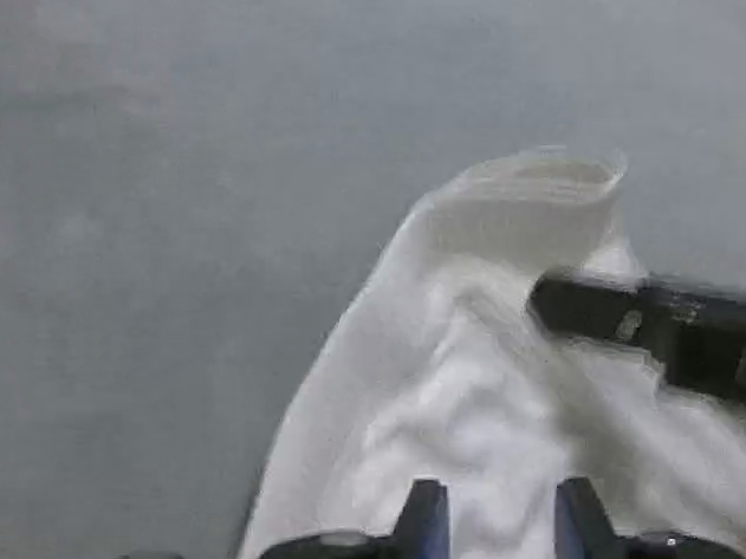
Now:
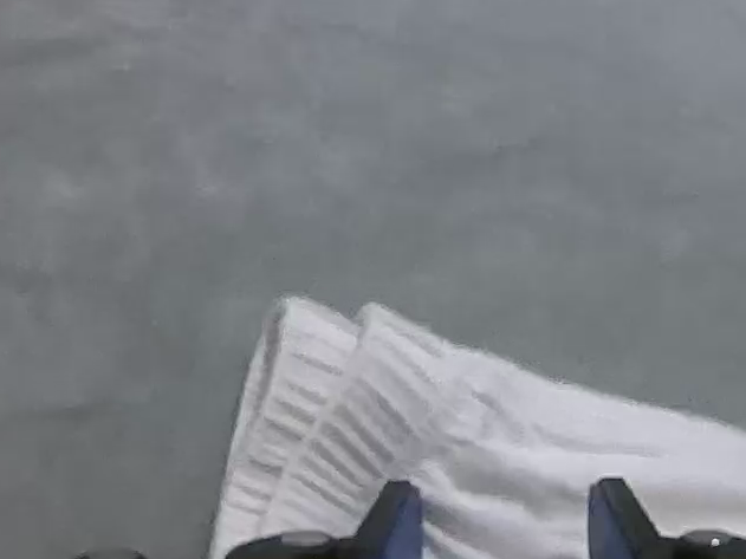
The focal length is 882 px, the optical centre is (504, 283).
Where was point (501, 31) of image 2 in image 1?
[470, 106]
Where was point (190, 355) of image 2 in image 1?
[192, 381]
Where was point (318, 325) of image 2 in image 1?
moved
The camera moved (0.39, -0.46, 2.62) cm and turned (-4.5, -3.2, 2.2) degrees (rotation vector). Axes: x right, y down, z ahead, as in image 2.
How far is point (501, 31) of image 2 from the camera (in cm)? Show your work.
In image 1: (470, 106)
Lens distortion: small
With the camera's turn undone = (470, 106) rotated by (4.5, 3.2, -2.2) degrees = (511, 33)
Parallax in x = 511 − 501 = 10 px
Pixels from centre = 511 − 504 = 7 px
Depth = (focal length × move right − pixels from centre × move ahead) / parallax = (882 × 0.39 − 7 × 2.62) / 10 = (343.98 − 18.34) / 10 = 325.64 / 10 = 32.6 cm
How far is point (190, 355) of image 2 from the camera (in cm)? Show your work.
In image 1: (192, 381)
Lens distortion: too large to triangulate
Depth ≈ 17.0 cm
